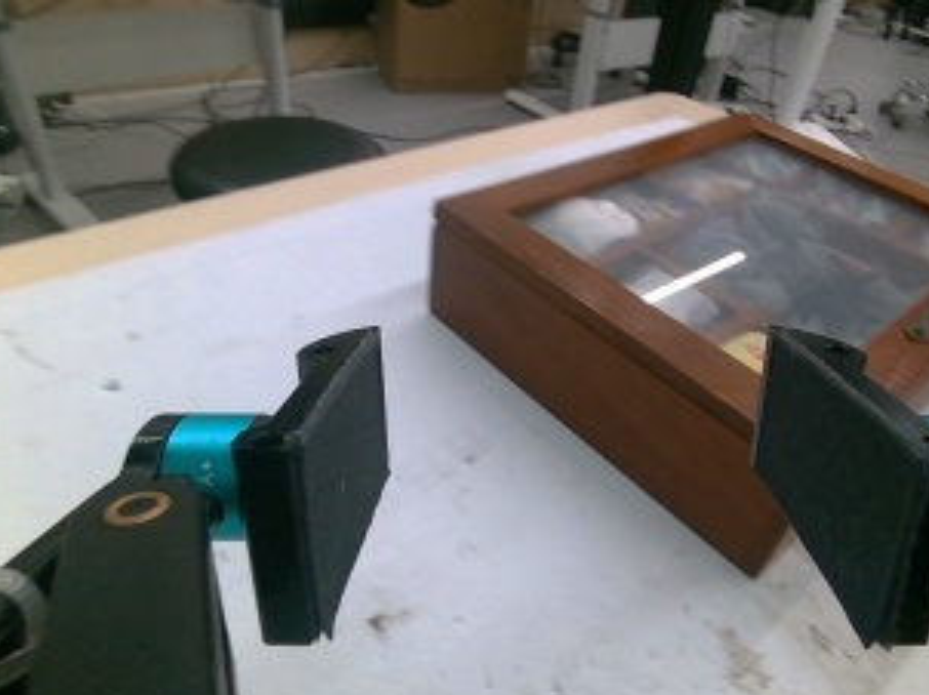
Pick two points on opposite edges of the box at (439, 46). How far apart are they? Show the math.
True size ≈ 55.1 cm
Endpoints: (379, 46), (527, 46)
Size in the image = 527 − 379 = 148 px
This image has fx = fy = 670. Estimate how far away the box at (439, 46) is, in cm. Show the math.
Distance from the camera = focal length × true size ÷ size in the image = 670 × 55.1 ÷ 148 = 249.4 cm
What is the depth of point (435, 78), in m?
2.48
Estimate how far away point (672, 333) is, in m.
0.24
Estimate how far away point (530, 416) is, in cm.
28.7
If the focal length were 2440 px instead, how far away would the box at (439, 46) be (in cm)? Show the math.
Distance from the camera = focal length × true size ÷ size in the image = 2440 × 55.1 ÷ 148 = 908.4 cm
